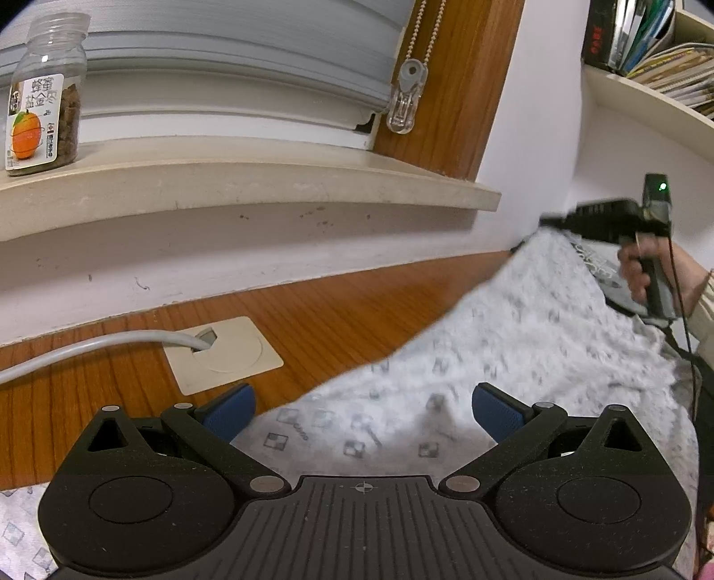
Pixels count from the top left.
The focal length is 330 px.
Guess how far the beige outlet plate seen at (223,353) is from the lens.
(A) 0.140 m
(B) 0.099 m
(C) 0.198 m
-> (C)
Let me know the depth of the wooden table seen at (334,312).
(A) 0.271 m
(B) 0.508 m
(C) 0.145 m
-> (A)
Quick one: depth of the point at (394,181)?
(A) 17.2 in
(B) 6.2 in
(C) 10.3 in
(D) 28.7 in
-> (C)
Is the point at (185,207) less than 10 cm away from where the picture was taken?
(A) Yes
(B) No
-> (B)
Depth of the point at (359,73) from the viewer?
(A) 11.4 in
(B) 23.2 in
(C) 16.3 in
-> (A)
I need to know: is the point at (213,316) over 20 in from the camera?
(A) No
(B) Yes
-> (A)
